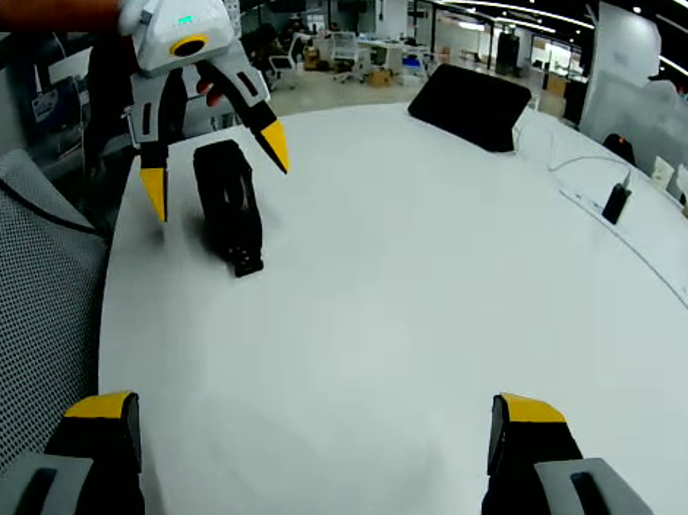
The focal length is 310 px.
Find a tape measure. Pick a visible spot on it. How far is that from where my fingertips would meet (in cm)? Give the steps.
Where the fingertips would meet: at (323, 385), depth: about 12.5 cm
Tape measure: at (227, 204), depth: about 24.6 cm
Ahead = object depth - fingertip depth = 24.6 - 12.5 = 12.1 cm
Right of the fingertips: about -7.5 cm
Down from the fingertips: about -9.4 cm
Straight-line distance = sqrt(ahead^2 + right^2 + down^2) = sqrt(12.1^2 + (-7.5)^2 + (-9.4)^2) = 17.1 cm
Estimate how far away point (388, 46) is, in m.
3.668
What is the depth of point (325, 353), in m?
0.190
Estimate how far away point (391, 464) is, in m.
0.131
